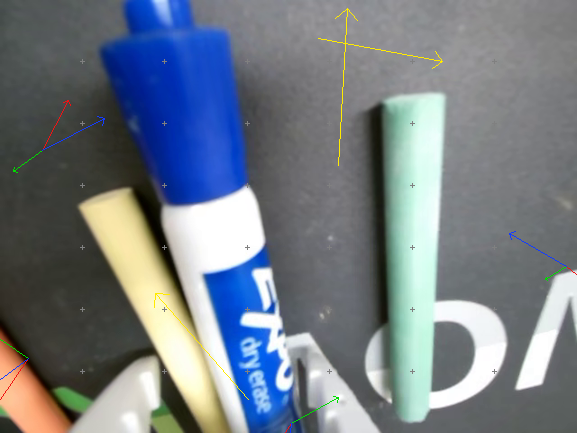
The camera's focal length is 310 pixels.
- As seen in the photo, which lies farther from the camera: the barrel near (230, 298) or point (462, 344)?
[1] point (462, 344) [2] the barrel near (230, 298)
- [1]
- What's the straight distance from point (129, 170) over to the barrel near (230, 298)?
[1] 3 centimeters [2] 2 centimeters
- [1]
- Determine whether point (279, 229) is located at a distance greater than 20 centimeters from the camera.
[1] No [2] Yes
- [1]
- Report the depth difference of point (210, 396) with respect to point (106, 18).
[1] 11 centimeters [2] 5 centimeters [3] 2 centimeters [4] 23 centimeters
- [3]
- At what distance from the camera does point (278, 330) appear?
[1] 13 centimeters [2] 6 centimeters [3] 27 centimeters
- [2]
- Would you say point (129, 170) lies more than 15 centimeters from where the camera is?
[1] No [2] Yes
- [1]
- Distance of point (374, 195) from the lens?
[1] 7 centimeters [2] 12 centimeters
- [1]
